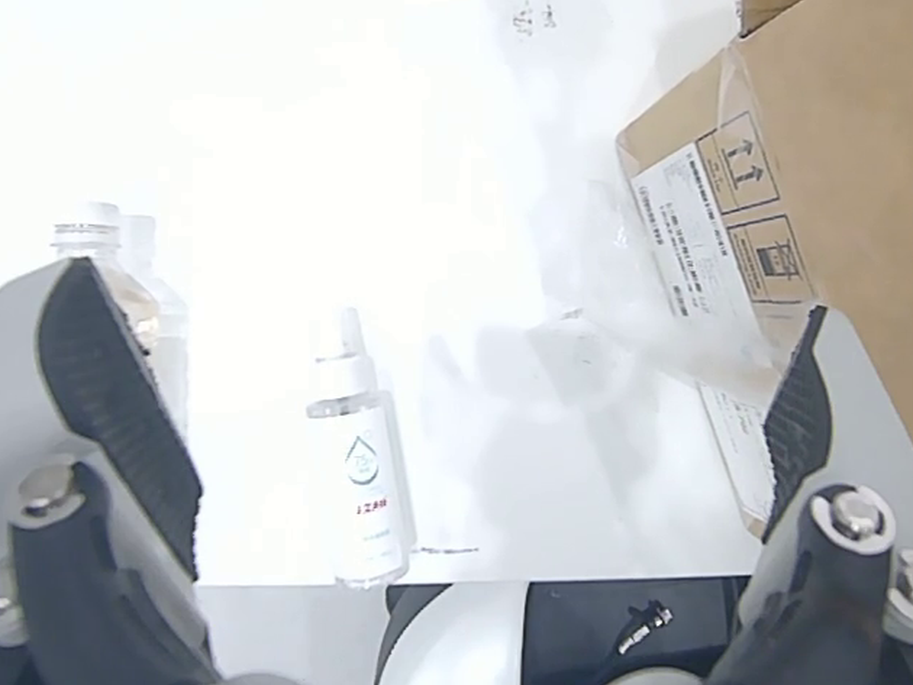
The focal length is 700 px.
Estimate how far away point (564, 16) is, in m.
0.390
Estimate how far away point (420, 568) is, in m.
0.382
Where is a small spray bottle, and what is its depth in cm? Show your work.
Position in the image: (361, 514)
Opposite edges: (324, 322), (375, 586)
Apparent span = √((375 - 324)² + (586 - 322)²) = 269 px
True span ≈ 13.3 cm
Distance from the camera = focal length · true span / apparent span = 700 · 13.3 / 269 = 34.6 cm
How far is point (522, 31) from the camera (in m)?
0.388
